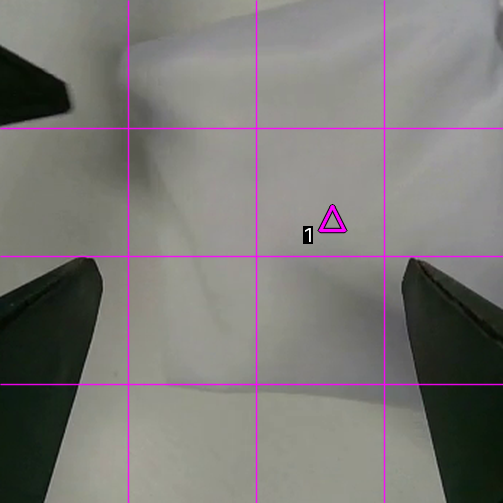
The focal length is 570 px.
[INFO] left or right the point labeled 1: Right
